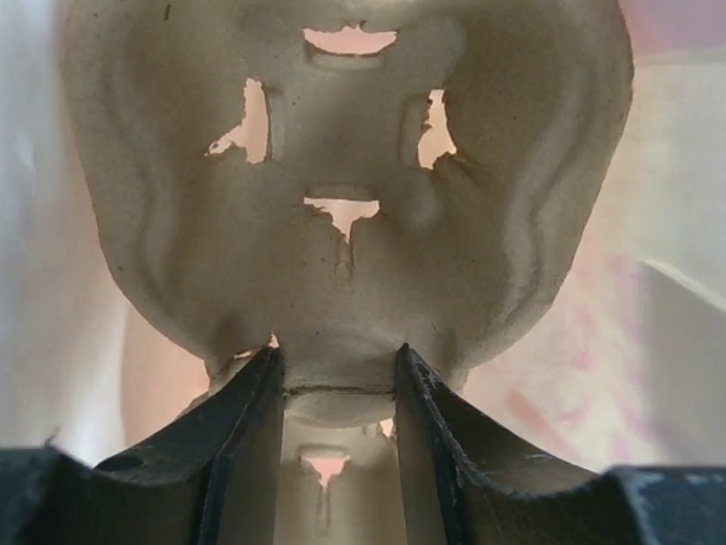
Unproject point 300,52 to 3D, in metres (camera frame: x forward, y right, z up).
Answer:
(0.117, -0.013, 0.047)

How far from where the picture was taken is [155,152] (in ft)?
0.363

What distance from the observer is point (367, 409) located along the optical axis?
143 millimetres

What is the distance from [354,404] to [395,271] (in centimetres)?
3.6

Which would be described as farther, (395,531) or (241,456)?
(395,531)

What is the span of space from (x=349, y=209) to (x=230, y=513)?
0.086 metres

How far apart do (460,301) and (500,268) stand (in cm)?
1.4

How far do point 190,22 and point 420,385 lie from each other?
83mm

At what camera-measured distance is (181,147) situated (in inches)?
4.52

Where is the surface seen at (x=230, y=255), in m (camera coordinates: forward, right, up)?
(0.132, -0.032, 0.004)

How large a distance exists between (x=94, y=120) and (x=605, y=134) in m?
0.102

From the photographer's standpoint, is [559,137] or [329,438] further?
[329,438]

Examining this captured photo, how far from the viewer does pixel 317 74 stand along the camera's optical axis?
12.0cm

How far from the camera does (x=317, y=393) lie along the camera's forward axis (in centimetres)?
14.0

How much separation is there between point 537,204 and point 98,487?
104mm

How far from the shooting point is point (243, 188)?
0.130m

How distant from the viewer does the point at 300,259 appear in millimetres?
137

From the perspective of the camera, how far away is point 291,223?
136 mm

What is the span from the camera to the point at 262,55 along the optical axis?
0.378 ft

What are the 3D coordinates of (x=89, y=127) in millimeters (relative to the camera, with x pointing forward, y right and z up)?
(105, -53, 28)

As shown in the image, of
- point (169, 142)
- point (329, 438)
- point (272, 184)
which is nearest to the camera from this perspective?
point (169, 142)

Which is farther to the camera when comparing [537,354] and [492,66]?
[537,354]

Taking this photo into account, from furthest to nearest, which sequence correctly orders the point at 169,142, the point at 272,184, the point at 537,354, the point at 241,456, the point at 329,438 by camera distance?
1. the point at 537,354
2. the point at 329,438
3. the point at 272,184
4. the point at 169,142
5. the point at 241,456
